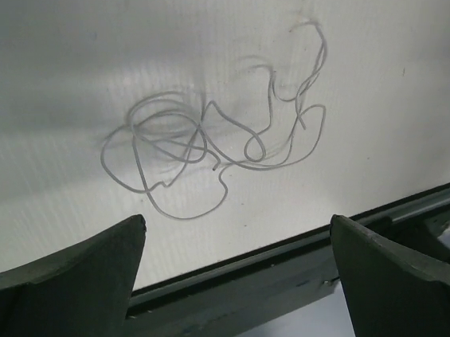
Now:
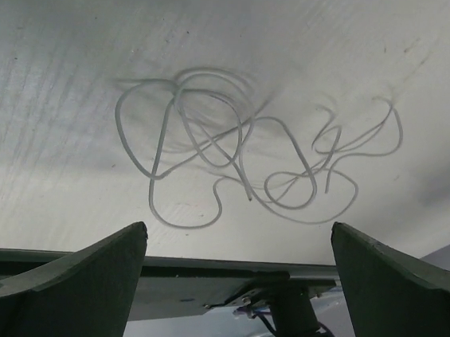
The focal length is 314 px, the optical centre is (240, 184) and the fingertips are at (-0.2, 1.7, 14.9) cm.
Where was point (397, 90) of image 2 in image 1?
[306, 9]
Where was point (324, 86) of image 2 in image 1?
[236, 52]
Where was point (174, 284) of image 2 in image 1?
[276, 274]
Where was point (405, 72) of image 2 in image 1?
out of view
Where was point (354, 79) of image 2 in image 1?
[254, 30]
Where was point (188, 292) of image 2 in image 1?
[297, 276]
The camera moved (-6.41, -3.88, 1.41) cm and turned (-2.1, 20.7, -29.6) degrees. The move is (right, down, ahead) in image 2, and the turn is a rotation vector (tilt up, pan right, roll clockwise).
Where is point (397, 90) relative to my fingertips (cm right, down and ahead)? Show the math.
In image 1: (306, 9)
Lens distortion: small
Without the rotation = (306, 9) rotated by (2.1, -20.7, 29.6) degrees = (274, 30)
Parallax in x = 274 - 397 = -123 px
Pixels from centre = 274 - 240 = 34 px
Depth = (focal length · move right - pixels from centre · move ahead) / parallax = (314 · (-6.41) - 34 · 1.41) / (-123) = (-2012.74 - 47.94) / (-123) = -2060.68 / (-123) = 16.8 cm
Right of the camera ≈ 8.6 cm
Down from the camera ≈ -5.0 cm
Offset = (right, down, depth) - fingertips = (8.6, -5.0, 16.8) - (-0.2, 1.7, 14.9) = (8.8, -6.7, 1.9) cm
Is that point where the fingertips would close? no
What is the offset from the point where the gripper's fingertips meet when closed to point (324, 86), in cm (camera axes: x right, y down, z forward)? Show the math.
In image 1: (236, 52)
Lens distortion: small
Without the rotation = (236, 52) rotated by (2.1, -20.7, 29.6) degrees = (196, 21)
Parallax in x = 196 - 324 = -128 px
Pixels from centre = 196 - 240 = -44 px
Depth = (focal length · move right - pixels from centre · move ahead) / parallax = (314 · (-6.41) - (-44) · 1.41) / (-128) = (-2012.74 - (-62.04)) / (-128) = -1950.7 / (-128) = 15.2 cm
Right of the camera = (x - centre x) · depth / focal length = (324 - 240) · 15.2 / 314 = 4.1 cm
Down from the camera = (y - centre y) · depth / focal length = (86 - 184) · 15.2 / 314 = -4.7 cm
Offset = (right, down, depth) - fingertips = (4.1, -4.7, 15.2) - (-0.2, 1.7, 14.9) = (4.3, -6.4, 0.3) cm
Is that point where the fingertips would close? no
